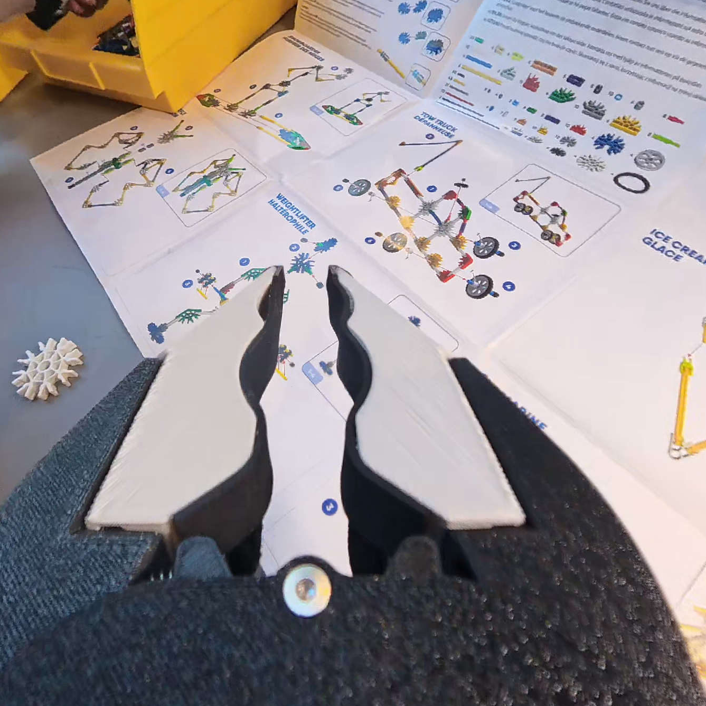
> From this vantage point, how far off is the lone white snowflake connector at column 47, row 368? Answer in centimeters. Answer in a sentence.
That's 23.0 centimetres.
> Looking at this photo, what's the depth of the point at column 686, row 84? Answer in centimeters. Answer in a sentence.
It's roughly 26.0 centimetres from the lens.
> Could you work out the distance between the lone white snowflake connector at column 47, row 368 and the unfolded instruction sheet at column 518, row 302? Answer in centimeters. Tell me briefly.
approx 26.9 centimetres
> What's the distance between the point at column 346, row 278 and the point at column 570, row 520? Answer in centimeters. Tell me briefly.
Looks like 8.1 centimetres.
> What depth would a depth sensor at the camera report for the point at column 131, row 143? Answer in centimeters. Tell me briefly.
33.4 centimetres, roughly.
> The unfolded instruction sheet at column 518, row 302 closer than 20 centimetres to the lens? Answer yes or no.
No
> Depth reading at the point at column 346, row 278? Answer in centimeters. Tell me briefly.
12.6 centimetres from the camera.
